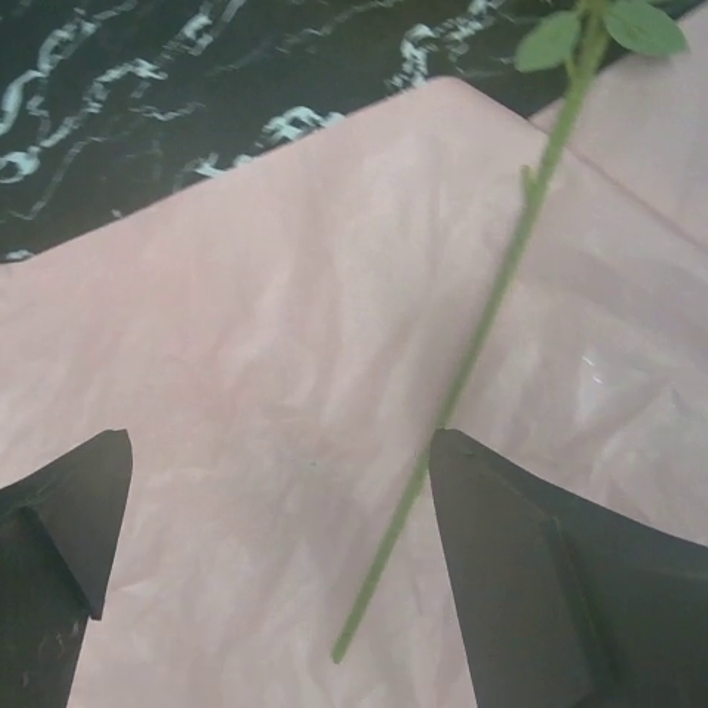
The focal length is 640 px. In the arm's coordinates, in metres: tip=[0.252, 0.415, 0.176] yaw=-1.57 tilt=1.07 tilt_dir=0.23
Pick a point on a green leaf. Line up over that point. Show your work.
Green leaf: at (643, 30)
Going straight down, the gripper lands at: (410, 448)
Gap right in the image: about 0.104 m
Gap up in the image: about 0.160 m
Image right, in the arm's axes = (cos(yaw), sin(yaw)) = (cos(-1.57), sin(-1.57)) = (0.001, -1.000)
Image up, in the arm's axes = (-sin(yaw), cos(yaw)) = (1.000, 0.001)
Move = gap right * image right + gap up * image up = 0.104 * (0.001, -1.000) + 0.160 * (1.000, 0.001) = (0.160, -0.104) m
Goal = tip + move = (0.252, 0.415) + (0.160, -0.104) = (0.412, 0.311) m
Distance to move = sqrt(0.160^2 + (-0.104)^2) = 0.191 m
Lined up before the move (within 0.02 m)? 0.191 >= 0.02, so no
